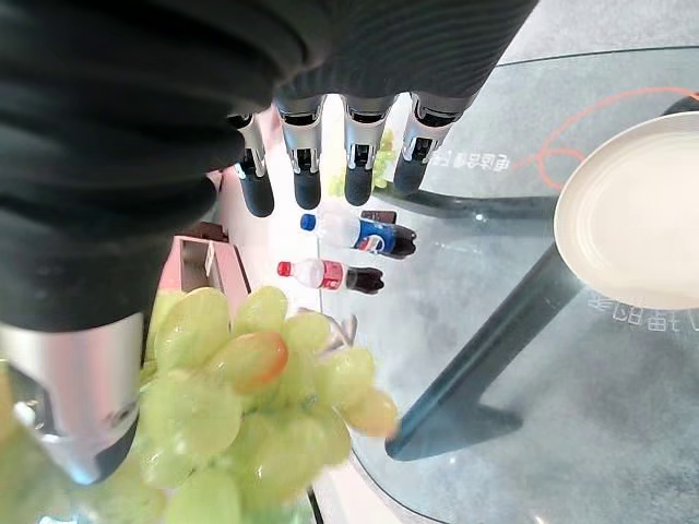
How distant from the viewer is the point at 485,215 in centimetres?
52.8

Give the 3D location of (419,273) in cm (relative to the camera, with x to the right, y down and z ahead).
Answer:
(15.8, -1.8, 63.0)

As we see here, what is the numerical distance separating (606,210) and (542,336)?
6.55 inches

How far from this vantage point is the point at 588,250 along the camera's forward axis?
378mm

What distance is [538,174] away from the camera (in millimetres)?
467

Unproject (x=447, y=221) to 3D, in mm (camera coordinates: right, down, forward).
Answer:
(194, -107, 589)

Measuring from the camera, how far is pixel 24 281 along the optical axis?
4.5cm

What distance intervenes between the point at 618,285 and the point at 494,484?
30.9 cm

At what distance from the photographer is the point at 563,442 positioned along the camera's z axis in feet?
1.344

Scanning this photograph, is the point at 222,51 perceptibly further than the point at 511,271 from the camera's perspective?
No

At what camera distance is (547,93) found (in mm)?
470

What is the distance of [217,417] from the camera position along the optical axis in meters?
0.077

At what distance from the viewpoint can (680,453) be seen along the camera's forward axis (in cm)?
32.3

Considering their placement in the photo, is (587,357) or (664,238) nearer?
(664,238)

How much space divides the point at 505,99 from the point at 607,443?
0.481m

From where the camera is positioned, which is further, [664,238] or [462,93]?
[664,238]

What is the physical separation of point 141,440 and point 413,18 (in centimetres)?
10.2
